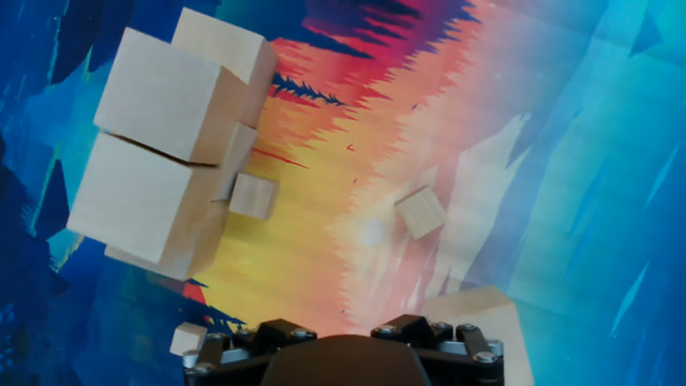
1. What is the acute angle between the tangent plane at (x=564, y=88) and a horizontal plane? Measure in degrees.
0
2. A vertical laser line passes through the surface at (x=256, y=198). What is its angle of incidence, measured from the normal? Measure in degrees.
4
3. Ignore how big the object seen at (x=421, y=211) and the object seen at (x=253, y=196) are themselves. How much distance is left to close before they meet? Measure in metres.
0.09
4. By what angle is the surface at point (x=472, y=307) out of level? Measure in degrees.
88
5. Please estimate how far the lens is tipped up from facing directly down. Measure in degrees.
3
